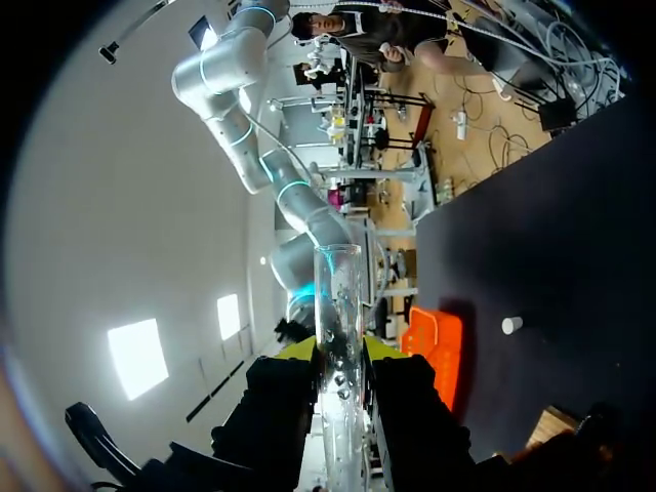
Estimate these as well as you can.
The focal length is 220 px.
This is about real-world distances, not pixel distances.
Euclidean distance pixel (462, 295) to pixel (258, 204):
4449 millimeters
pixel (431, 294) to pixel (200, 195) dist:
2809 millimeters
closer: pixel (462, 295) or pixel (200, 195):
pixel (462, 295)
pixel (258, 204) camera range:
4224 millimeters
pixel (492, 284) z-depth:
280 millimeters
pixel (516, 245) distance from viewpoint:
225 millimeters
